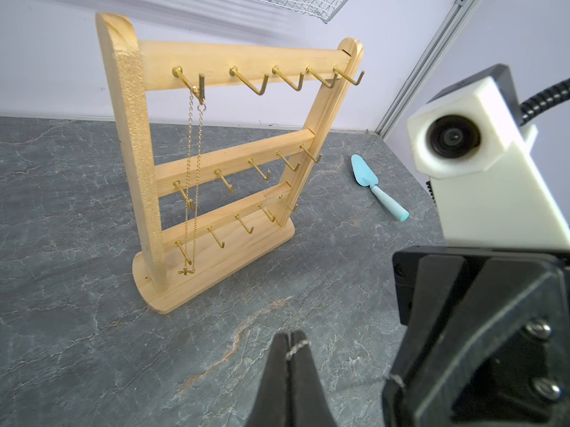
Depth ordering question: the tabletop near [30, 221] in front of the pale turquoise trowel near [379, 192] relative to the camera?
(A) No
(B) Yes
(B)
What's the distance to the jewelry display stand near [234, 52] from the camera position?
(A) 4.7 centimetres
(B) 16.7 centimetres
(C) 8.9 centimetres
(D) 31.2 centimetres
(B)
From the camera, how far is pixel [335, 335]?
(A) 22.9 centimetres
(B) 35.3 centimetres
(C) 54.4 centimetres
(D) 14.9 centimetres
(B)
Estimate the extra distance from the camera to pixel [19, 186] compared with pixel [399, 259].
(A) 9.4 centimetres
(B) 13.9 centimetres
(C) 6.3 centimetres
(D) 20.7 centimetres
(D)
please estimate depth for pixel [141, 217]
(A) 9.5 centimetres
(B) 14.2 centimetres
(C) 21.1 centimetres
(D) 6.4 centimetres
(C)
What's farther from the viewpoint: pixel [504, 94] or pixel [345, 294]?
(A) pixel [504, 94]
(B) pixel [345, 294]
(B)
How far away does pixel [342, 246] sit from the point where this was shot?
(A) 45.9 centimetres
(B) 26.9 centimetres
(A)
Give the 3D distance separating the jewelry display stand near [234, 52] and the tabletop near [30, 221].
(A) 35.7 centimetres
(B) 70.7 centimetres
(A)
